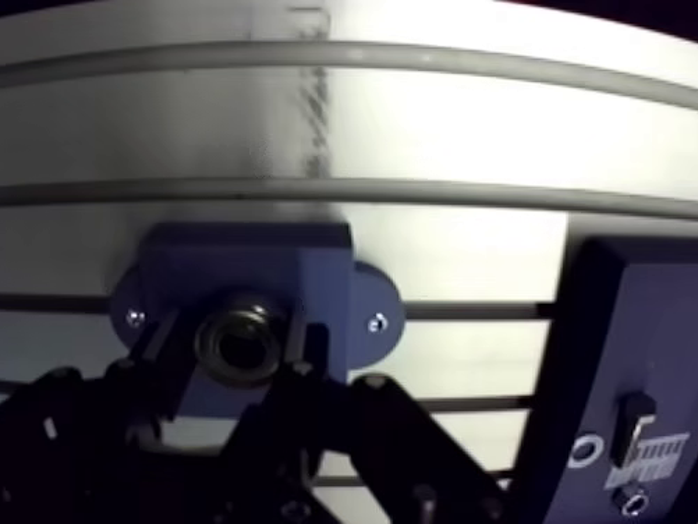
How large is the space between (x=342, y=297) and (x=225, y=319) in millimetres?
41

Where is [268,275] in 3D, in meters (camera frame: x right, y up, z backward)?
(-0.027, -0.004, -0.181)

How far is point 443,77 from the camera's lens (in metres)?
0.180

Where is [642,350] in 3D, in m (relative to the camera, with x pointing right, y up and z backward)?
(0.141, -0.041, -0.225)

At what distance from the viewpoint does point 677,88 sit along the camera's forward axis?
7.43 inches

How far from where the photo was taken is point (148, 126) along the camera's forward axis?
0.181m

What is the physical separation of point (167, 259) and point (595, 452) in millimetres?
227

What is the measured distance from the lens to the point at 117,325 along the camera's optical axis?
0.202m

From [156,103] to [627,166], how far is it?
7.25 inches

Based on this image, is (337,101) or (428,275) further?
(428,275)

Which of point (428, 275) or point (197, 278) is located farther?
point (428, 275)

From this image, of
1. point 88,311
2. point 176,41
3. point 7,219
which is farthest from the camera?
point 88,311

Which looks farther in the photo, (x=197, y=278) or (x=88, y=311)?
(x=88, y=311)

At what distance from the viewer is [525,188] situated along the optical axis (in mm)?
204

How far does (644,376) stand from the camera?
23.2 centimetres

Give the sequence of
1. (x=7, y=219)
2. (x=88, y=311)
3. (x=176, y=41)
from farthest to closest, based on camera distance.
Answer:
(x=88, y=311)
(x=7, y=219)
(x=176, y=41)

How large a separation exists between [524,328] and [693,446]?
0.156 metres

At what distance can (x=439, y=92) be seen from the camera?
7.15 inches

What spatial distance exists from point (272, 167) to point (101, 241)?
7.6 cm

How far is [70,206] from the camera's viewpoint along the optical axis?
0.627ft

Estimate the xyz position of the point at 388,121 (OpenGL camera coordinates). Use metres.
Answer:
(0.014, 0.050, -0.185)

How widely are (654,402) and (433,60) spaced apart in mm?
190

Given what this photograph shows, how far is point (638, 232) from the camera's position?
0.207 metres
